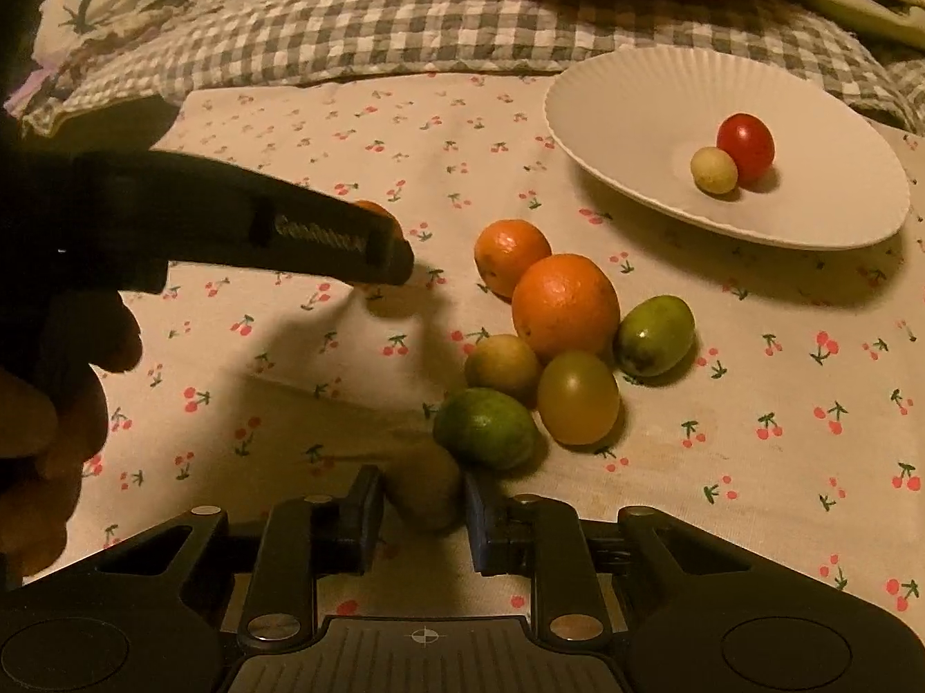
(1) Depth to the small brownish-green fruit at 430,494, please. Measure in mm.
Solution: I'd estimate 126 mm.
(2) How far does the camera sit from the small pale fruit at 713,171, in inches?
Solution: Maybe 8.9 in.
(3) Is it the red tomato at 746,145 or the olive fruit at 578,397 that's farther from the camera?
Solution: The red tomato, I'd say.
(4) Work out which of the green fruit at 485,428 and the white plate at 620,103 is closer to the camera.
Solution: the green fruit
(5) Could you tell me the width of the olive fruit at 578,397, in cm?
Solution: Roughly 2.9 cm.
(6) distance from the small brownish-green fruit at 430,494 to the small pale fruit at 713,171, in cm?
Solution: They're about 22.0 cm apart.
